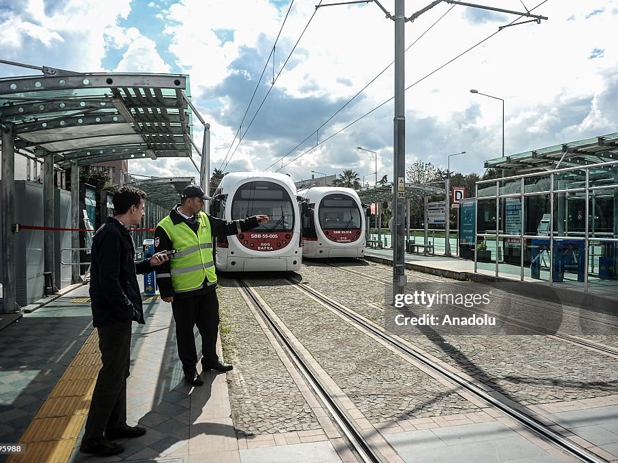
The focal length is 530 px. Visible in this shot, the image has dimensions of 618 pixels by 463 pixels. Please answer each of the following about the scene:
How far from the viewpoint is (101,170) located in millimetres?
53148

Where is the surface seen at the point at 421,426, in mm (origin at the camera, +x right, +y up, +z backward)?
(894, -1550, -4171)

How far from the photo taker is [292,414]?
444cm

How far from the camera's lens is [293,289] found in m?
12.6

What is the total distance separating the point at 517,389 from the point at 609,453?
4.68 ft

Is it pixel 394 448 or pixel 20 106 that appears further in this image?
pixel 20 106

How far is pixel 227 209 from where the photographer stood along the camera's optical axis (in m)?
14.0

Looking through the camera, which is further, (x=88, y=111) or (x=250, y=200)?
(x=250, y=200)

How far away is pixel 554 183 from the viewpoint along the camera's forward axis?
501 inches

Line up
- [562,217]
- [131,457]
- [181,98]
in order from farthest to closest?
1. [562,217]
2. [181,98]
3. [131,457]

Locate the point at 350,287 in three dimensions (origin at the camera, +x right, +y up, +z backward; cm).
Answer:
(100, -135, -1277)

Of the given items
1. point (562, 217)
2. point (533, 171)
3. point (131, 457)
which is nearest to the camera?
point (131, 457)

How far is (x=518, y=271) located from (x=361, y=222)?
6164mm

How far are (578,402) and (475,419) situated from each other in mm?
1100

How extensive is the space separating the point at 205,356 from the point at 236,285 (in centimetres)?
801

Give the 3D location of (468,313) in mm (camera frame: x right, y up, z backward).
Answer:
(2838, -1465, -9335)

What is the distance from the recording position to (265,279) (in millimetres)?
14753

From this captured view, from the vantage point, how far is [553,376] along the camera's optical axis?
5448 millimetres

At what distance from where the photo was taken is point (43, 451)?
11.9 feet

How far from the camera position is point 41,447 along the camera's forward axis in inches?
145

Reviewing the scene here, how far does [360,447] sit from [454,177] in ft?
250

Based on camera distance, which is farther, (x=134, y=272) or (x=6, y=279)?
(x=6, y=279)

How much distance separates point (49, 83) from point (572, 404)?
6.61 m
